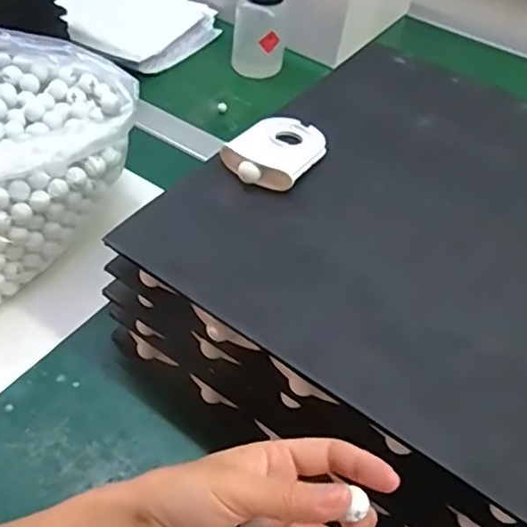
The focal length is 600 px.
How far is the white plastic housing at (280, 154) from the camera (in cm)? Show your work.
Opposite edges: (247, 184), (310, 125)
Physical size ≈ 6.4 cm
Size in the image = √((310 - 247)² + (184 - 125)²) = 86 px
Distance from the camera = focal length · physical size / size in the image = 600 · 6.4 / 86 = 44.7 cm
